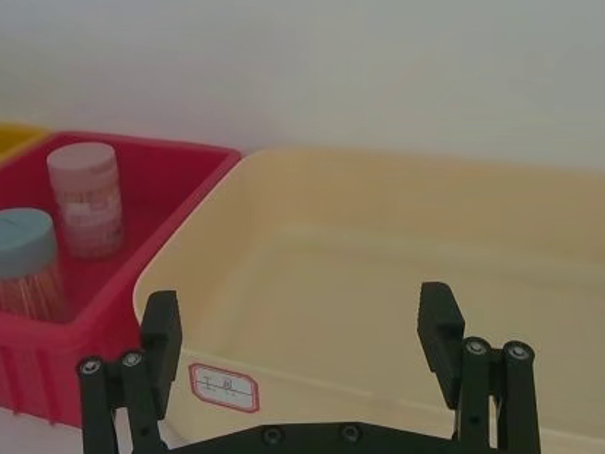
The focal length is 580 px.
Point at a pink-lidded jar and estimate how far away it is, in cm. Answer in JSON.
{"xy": [80, 168], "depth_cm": 41.4}
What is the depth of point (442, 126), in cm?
43.2
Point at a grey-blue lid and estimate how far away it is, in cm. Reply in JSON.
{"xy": [9, 244], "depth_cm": 31.7}
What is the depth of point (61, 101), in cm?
52.2
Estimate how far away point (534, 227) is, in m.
0.431
